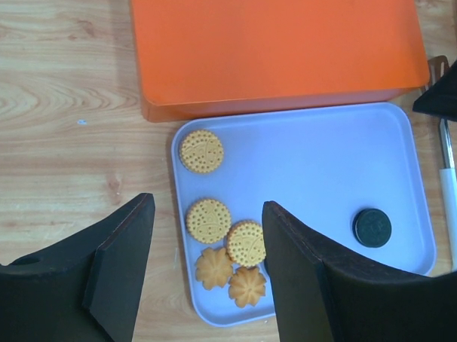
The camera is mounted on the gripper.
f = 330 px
Left or right: where is the tray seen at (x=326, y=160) relative to the jaws?

Right.

How far left/right must the TCP travel to sit in line with the orange box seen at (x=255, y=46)? (Unit: cm) A rough figure will do. Write numbers in words.

Right: four centimetres.

How far does the arm still need to advance before the fingertips are even with the tray? (Unit: cm) A rough figure will do. Write numbers in words.

Eighteen centimetres.

